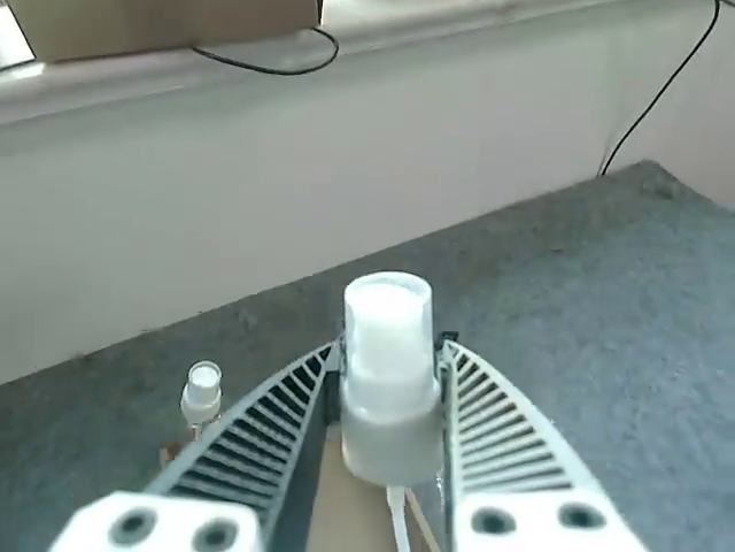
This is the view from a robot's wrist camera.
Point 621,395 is 0 millimetres above the floor.
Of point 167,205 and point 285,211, point 167,205 is higher.
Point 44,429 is 0 millimetres above the floor.
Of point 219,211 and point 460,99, point 460,99 is higher.
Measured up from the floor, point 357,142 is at 143 millimetres.
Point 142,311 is 27 millimetres above the floor.
